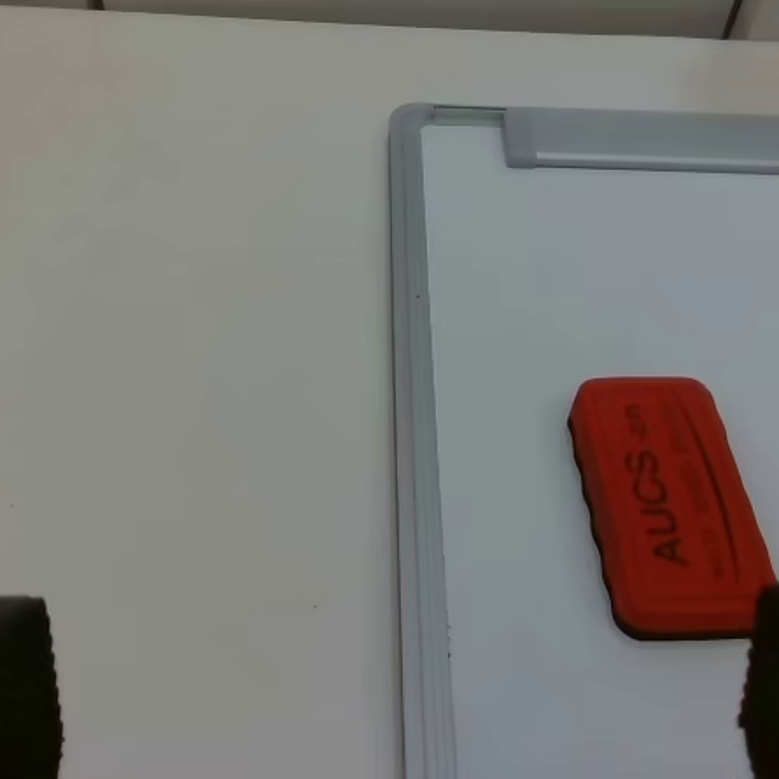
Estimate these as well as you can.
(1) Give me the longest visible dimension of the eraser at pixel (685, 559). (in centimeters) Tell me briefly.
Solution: Roughly 11.0 centimetres.
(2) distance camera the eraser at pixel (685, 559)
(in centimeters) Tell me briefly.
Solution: 39.4 centimetres, roughly.
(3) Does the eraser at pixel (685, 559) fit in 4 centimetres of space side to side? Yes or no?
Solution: no
